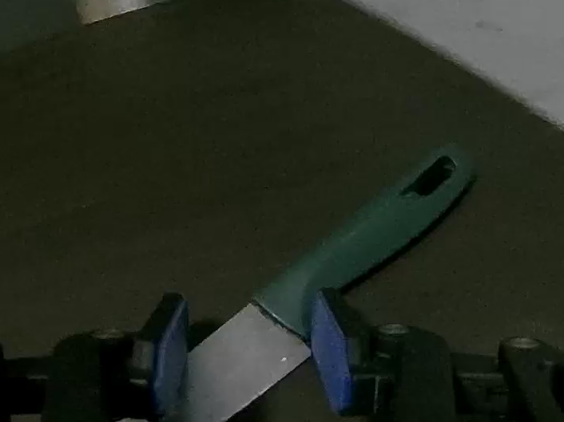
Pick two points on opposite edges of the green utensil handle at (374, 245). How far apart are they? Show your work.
Physical span ≈ 1.8 cm
Endpoints: (351, 218), (388, 260)
Span in pixels = √((388 − 351)² + (260 − 218)²) = 56 px
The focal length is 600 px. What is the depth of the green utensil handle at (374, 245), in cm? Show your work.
Depth = focal length × physical span ÷ span in pixels = 600 × 1.8 ÷ 56 = 19.3 cm
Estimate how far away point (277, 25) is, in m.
0.345
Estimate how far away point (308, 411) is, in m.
0.134
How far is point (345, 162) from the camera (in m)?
0.227
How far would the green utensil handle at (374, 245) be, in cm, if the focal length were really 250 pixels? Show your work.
Depth = focal length × physical span ÷ span in pixels = 250 × 1.8 ÷ 56 = 8.0 cm
